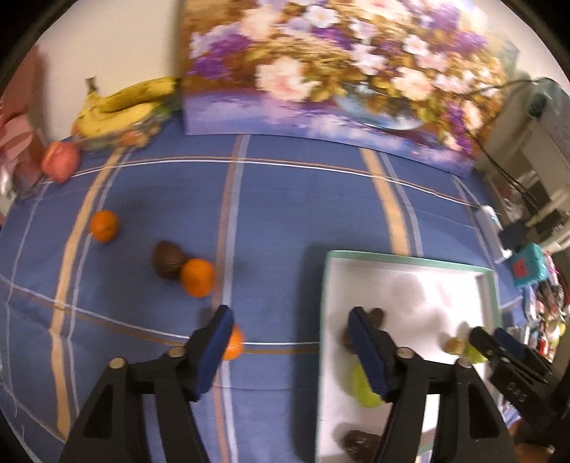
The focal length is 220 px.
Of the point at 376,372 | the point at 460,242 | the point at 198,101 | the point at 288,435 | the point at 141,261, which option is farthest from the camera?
the point at 460,242

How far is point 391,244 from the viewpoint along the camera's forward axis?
9.81 inches

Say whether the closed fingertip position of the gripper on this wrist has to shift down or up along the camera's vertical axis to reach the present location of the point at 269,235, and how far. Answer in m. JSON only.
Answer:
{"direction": "up", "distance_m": 0.050}

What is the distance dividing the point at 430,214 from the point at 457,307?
148 mm

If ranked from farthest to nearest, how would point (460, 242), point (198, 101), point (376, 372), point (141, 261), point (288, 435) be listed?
point (460, 242)
point (198, 101)
point (141, 261)
point (288, 435)
point (376, 372)

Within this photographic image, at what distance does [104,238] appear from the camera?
18.8cm

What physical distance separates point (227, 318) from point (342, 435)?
0.587 feet

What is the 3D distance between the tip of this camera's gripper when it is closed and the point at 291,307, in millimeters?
79

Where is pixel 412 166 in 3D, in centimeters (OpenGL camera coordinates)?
(23.1, 15.7, -34.0)

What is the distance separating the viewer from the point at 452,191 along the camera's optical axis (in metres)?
0.336

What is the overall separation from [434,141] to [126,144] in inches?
21.93

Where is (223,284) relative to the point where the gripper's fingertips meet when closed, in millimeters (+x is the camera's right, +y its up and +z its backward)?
(-63, 1, -75)

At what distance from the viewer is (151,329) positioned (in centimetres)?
17.4

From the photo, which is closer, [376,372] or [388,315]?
[376,372]

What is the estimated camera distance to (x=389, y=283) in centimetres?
23.0

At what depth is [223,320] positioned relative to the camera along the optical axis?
95 mm

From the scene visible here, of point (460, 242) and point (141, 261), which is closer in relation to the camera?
point (141, 261)

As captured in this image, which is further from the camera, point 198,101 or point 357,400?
point 198,101

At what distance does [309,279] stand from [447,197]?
32.3cm

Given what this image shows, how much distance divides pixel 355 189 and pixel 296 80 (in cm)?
18.1

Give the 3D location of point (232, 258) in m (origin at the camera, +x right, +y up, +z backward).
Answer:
(-0.057, -0.008, -0.218)

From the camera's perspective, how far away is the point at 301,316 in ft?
0.669

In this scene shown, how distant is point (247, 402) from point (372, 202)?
0.276 metres

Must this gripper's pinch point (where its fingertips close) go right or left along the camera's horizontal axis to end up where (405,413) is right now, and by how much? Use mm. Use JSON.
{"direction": "right", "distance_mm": 35}

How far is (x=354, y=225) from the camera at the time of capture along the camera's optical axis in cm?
25.2

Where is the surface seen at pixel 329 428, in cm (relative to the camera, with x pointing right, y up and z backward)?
(4.0, -17.2, -15.6)

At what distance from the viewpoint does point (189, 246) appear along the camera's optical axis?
0.706 feet
